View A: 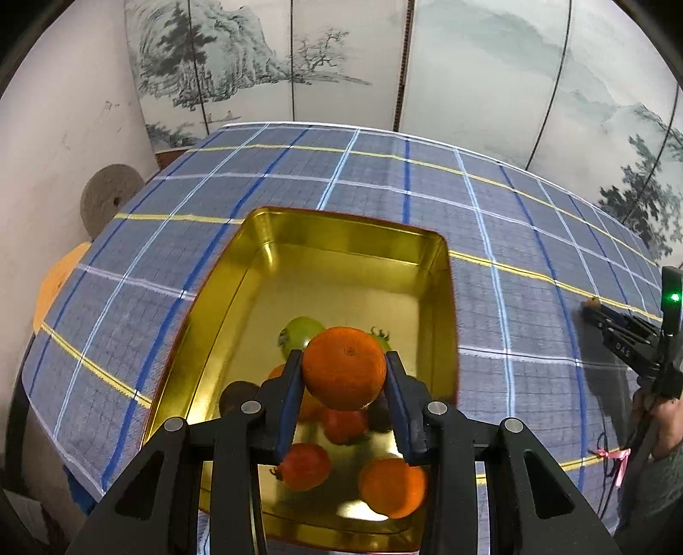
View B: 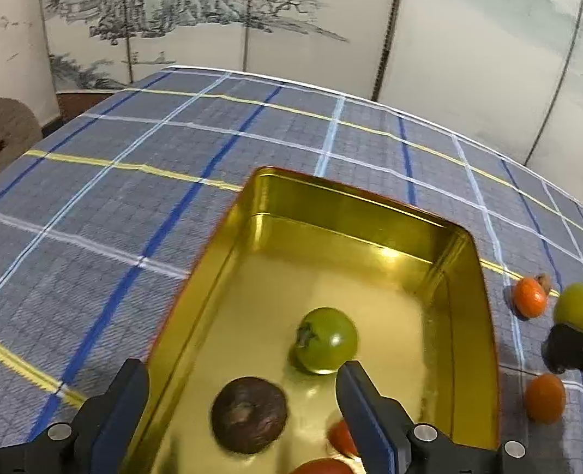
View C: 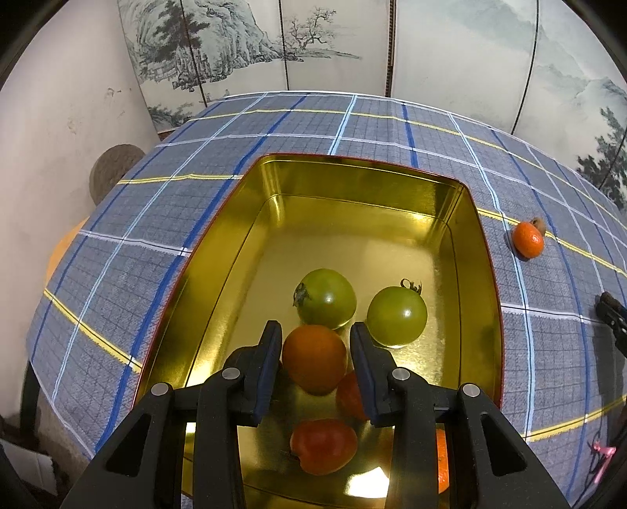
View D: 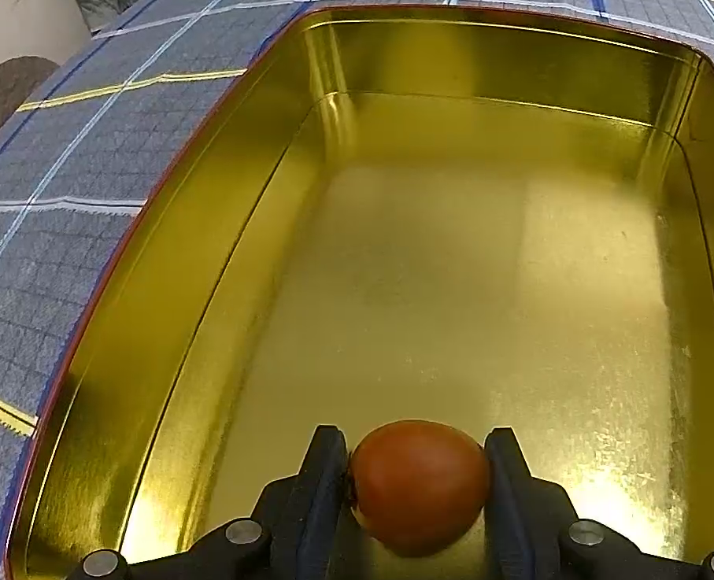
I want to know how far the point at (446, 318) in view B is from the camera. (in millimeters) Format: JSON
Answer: {"value_mm": 232}
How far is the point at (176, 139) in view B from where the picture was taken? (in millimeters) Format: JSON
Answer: {"value_mm": 354}
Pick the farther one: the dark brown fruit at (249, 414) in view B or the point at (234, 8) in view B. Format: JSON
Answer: {"value": "point at (234, 8) in view B"}
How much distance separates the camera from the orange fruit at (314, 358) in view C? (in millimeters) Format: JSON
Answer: {"value_mm": 107}
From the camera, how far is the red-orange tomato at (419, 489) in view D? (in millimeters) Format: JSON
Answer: {"value_mm": 96}
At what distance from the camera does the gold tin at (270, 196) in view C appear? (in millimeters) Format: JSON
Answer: {"value_mm": 213}
